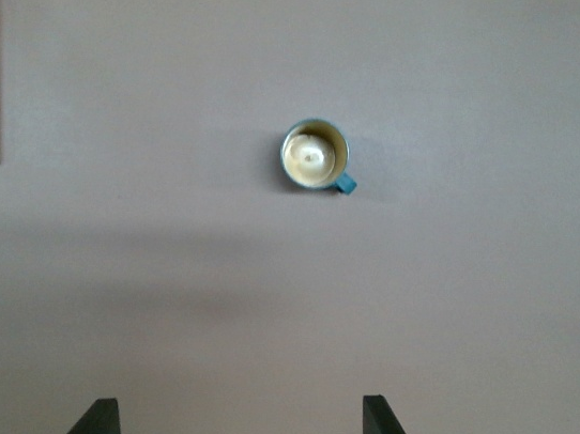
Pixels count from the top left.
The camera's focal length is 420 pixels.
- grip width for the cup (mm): 90
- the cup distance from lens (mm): 575
